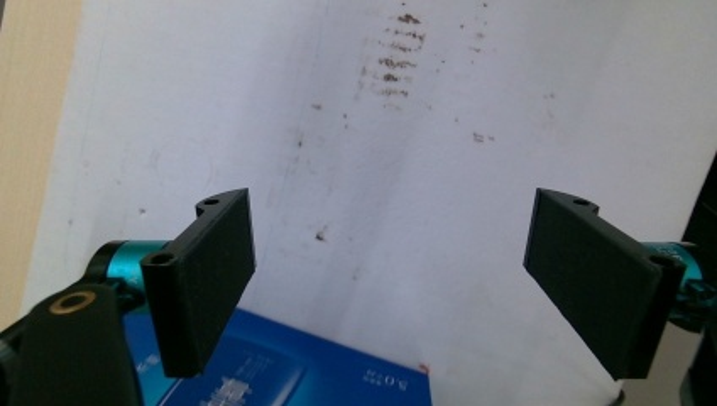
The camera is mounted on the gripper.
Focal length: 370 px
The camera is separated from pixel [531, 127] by 10.5 in.
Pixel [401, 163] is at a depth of 11.0 in.
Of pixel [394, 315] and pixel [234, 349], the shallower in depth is pixel [234, 349].
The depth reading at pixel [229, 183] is 11.7 in.
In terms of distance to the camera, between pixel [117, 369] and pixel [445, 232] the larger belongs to pixel [445, 232].
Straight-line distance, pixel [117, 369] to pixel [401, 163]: 9.7 in.
